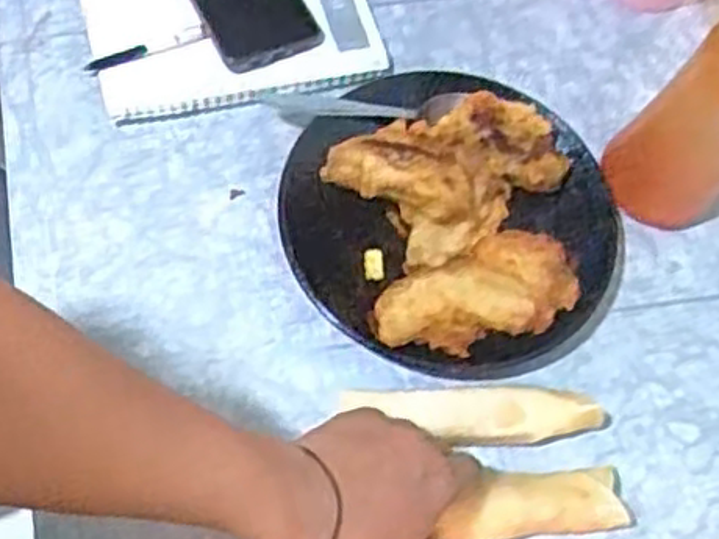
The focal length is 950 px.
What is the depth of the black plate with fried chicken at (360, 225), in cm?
62.9
